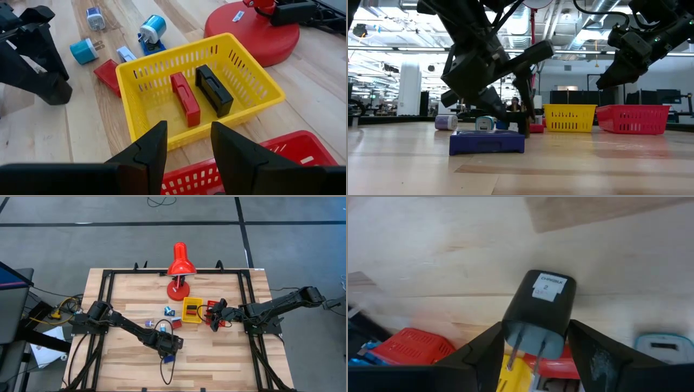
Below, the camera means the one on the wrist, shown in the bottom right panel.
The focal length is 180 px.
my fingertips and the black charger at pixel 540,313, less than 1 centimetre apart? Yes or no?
No.
